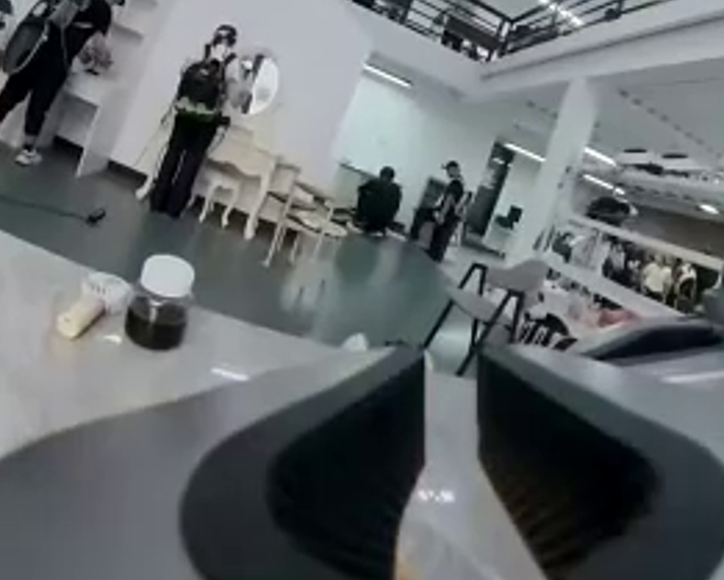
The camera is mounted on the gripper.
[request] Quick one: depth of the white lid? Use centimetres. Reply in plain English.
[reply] Roughly 53 cm.
